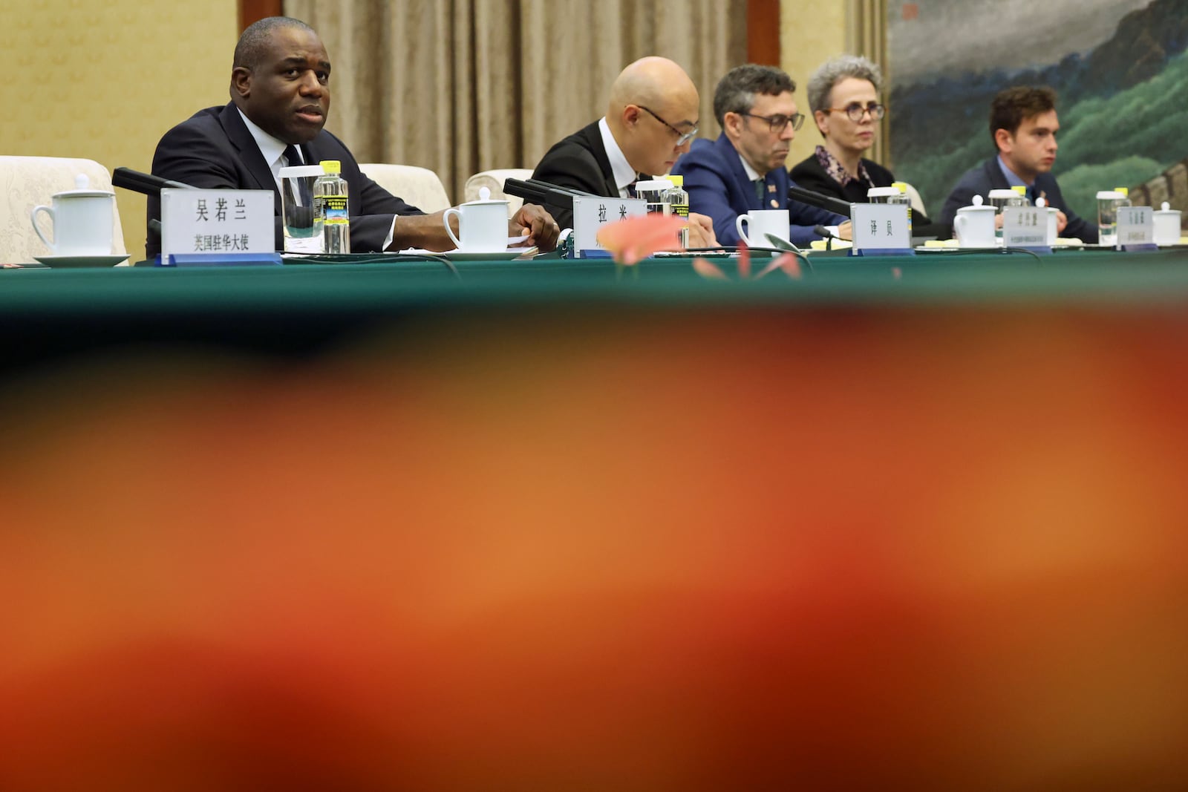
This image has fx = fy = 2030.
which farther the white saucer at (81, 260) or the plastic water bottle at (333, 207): plastic water bottle
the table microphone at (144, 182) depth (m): 3.52
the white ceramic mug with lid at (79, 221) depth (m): 3.32
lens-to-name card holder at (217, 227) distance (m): 3.23
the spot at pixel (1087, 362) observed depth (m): 2.40
